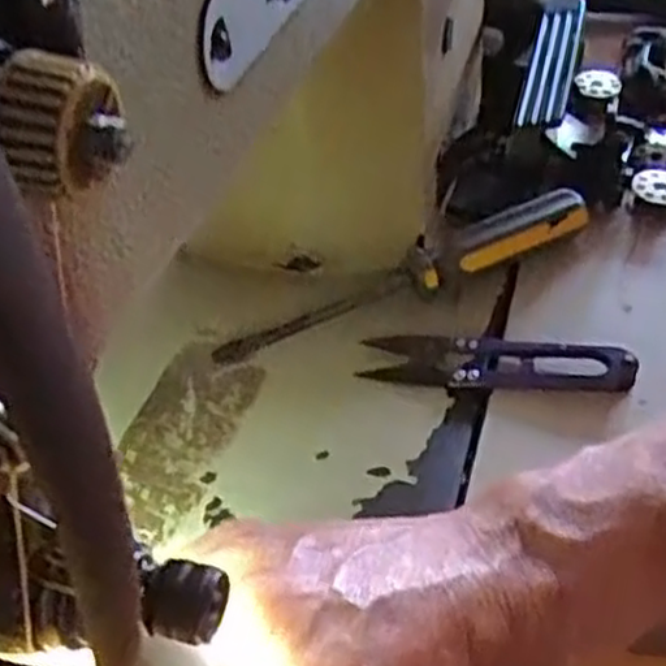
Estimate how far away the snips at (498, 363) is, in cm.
36.5
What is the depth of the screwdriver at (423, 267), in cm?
39.0
